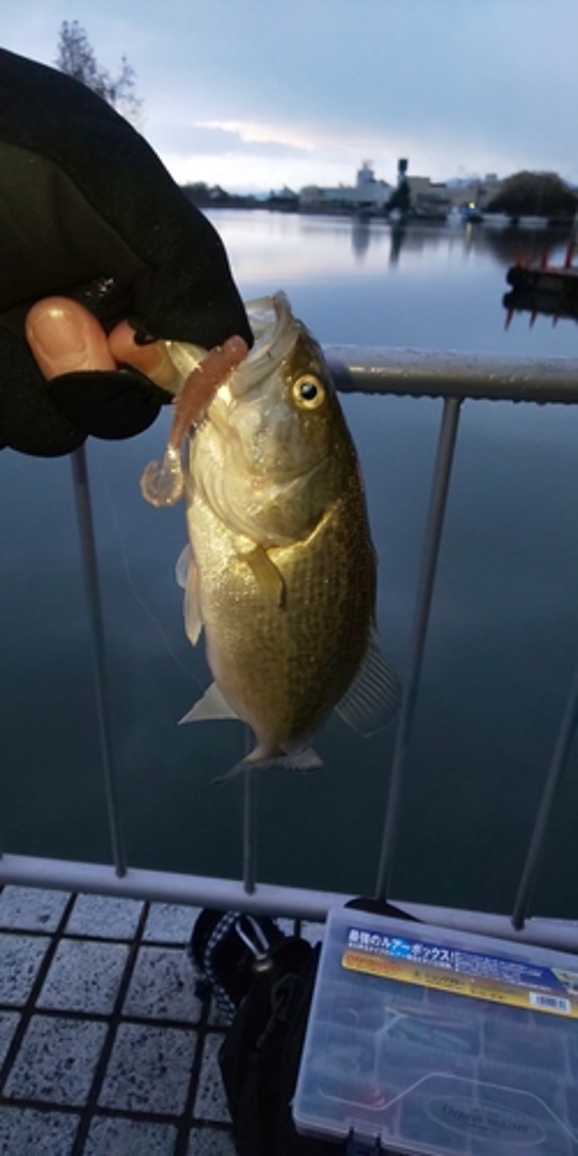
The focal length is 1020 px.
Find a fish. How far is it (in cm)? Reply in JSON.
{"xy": [283, 553], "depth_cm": 33.3}
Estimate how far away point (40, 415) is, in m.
0.343
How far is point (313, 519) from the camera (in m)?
0.331
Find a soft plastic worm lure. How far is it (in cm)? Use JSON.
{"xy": [188, 417], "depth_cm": 31.5}
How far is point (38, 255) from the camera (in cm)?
31.1
